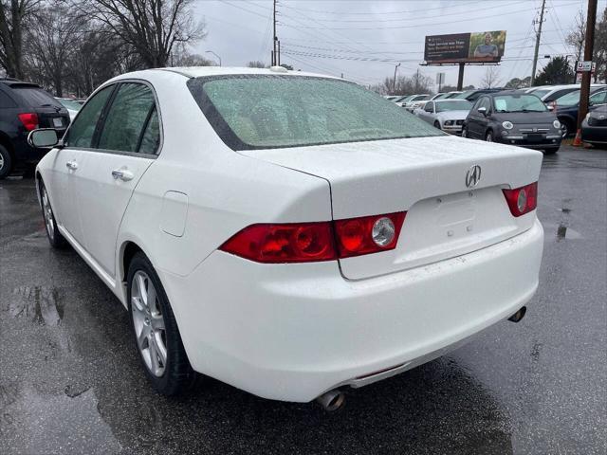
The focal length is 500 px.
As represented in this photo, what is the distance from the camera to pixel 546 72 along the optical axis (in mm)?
53344

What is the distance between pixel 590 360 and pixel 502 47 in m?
75.4

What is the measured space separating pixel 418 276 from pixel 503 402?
3.44 ft

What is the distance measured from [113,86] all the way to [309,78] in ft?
4.31

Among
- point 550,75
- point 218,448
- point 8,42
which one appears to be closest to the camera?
point 218,448

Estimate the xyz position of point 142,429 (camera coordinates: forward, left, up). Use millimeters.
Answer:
(2176, 704, -887)

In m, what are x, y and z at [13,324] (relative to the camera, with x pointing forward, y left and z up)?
(3.16, 1.84, -0.62)

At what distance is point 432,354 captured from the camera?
75.6 inches

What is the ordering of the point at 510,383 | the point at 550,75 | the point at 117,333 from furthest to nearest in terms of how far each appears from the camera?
1. the point at 550,75
2. the point at 117,333
3. the point at 510,383

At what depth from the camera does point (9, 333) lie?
304 centimetres

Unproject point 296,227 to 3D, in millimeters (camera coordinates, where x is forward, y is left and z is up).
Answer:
(1646, 24, 2)

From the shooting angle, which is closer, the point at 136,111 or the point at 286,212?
the point at 286,212

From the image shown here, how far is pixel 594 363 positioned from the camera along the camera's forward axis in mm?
2748

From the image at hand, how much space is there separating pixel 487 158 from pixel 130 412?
1943mm

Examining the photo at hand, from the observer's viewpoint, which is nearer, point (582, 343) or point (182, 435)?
point (182, 435)

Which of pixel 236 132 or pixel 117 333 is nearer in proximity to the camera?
pixel 236 132

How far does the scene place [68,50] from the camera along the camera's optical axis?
50094 millimetres

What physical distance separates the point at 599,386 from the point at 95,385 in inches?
101

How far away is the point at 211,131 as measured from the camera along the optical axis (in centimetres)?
211

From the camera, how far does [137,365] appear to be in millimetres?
2682

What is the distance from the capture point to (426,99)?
1245 inches

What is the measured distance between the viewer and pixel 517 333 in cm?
310

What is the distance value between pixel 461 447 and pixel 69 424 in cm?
171
